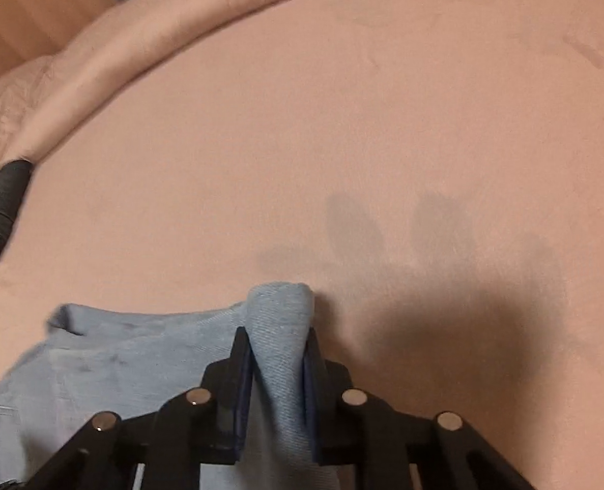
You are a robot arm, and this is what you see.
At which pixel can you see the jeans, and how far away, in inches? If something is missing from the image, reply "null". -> <126, 348>, 6 in
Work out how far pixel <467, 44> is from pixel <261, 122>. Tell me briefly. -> The direct distance between pixel <467, 44> and pixel <261, 122> works out to 8 in.
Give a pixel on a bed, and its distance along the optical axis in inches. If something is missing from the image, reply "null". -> <381, 104>, 8 in
